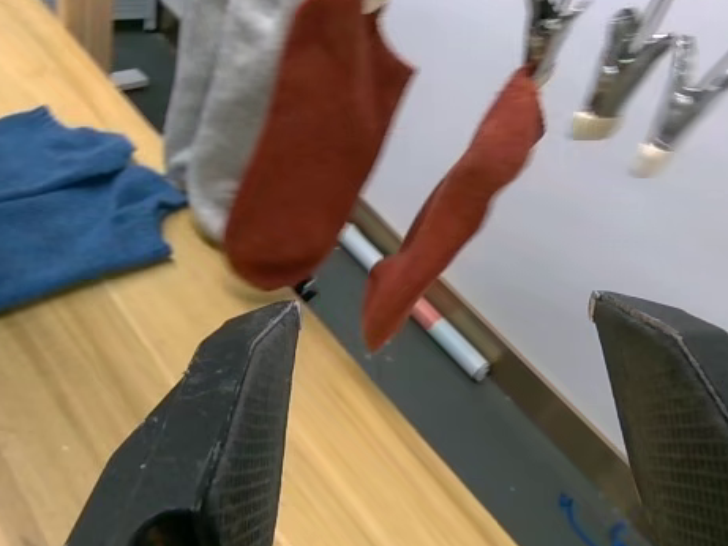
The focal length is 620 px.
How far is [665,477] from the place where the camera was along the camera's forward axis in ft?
0.247

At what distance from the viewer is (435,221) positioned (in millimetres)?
331

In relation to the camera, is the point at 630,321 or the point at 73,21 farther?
the point at 73,21

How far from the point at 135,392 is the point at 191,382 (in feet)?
0.865

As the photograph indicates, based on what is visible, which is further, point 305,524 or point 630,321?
point 305,524

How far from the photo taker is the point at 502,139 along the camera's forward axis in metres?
0.285

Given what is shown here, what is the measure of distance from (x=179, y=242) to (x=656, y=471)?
1.199 feet

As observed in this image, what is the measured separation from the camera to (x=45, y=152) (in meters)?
0.430

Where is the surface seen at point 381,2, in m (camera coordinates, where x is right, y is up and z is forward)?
(0.010, 0.147, 0.328)

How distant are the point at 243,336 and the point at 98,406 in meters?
0.254

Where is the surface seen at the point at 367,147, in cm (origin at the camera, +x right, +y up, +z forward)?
(0.2, 7.6, 37.2)

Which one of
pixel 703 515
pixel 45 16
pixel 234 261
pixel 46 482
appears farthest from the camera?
pixel 45 16

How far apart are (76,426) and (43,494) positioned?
0.034 m

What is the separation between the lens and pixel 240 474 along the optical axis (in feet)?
0.224

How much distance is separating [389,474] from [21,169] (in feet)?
1.005

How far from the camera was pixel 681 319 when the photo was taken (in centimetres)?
8.2

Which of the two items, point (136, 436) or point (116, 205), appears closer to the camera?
point (136, 436)

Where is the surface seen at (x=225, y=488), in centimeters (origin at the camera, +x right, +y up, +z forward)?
(-1.4, -2.2, 6.3)

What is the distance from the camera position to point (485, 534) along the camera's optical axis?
0.310m

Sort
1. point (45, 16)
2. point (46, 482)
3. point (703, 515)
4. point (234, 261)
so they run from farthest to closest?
point (45, 16), point (234, 261), point (46, 482), point (703, 515)

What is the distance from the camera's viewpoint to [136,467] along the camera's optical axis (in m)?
0.064

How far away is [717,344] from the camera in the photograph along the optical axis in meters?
0.074

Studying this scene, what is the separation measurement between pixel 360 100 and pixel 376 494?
0.211 meters
